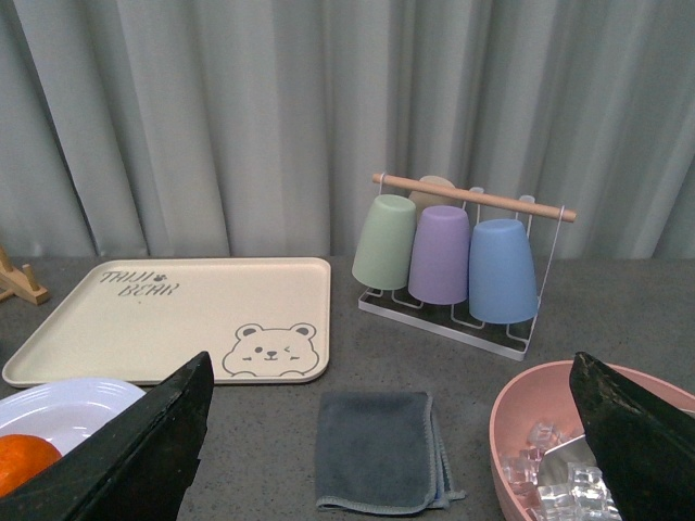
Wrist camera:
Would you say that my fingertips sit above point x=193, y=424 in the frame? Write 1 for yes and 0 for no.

1

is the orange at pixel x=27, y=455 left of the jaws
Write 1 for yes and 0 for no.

1

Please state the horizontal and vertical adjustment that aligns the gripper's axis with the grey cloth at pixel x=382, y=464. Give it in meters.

right 0.024 m; down 0.292 m

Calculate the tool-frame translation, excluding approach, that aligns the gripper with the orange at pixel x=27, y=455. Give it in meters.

left 0.271 m; down 0.241 m

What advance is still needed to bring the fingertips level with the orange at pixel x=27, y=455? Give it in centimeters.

15.0 cm

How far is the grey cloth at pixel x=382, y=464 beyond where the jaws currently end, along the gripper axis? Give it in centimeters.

18.0 cm

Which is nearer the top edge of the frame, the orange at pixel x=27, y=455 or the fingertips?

the fingertips

